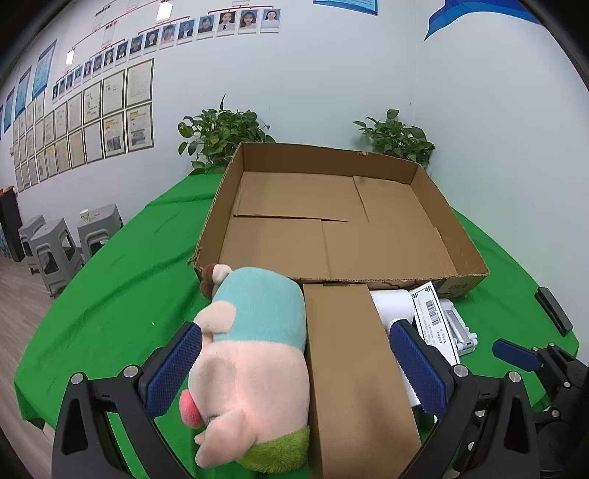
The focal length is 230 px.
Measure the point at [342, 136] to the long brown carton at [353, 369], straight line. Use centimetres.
139.5 centimeters.
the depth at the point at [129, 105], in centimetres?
95.8 centimeters.
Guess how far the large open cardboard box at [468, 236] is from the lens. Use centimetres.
35.1 centimeters.
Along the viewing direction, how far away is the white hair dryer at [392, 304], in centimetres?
24.8 centimeters.
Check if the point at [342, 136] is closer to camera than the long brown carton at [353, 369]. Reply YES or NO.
NO.
